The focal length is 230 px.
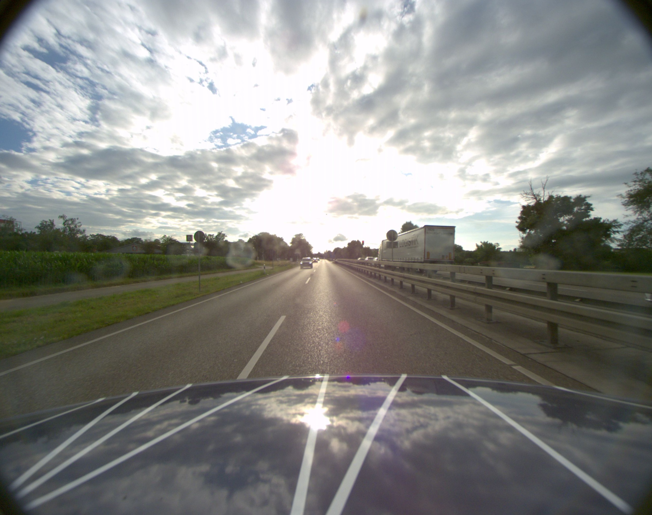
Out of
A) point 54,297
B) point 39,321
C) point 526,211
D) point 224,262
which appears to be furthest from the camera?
point 224,262

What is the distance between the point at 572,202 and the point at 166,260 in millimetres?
34182

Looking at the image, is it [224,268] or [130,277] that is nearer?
[130,277]

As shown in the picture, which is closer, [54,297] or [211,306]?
[211,306]

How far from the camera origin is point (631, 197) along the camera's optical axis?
42.0 ft

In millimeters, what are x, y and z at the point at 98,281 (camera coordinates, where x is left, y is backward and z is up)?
(14819, -14818, -1376)

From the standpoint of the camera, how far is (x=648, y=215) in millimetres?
13436

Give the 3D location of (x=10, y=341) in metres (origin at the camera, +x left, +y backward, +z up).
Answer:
(7.56, -5.47, -1.93)

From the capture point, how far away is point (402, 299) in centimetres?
831

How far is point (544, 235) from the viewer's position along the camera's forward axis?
18564 millimetres

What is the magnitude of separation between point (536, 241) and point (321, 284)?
61.9ft

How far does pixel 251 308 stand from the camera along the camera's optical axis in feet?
25.8

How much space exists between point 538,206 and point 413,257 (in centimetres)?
1020

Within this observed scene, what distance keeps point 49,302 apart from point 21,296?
4.49 feet

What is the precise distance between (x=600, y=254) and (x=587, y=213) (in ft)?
11.1

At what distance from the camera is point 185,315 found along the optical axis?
23.6ft

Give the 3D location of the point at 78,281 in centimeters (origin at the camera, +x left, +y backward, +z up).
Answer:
(1547, -1421, -134)

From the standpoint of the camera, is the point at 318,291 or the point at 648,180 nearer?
the point at 318,291

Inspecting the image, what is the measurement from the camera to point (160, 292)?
12.8 m

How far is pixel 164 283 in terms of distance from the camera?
17342 millimetres

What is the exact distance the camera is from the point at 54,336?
549cm

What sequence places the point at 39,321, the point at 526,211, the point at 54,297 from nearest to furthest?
the point at 39,321 < the point at 54,297 < the point at 526,211

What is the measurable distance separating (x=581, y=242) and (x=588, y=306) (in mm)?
13916
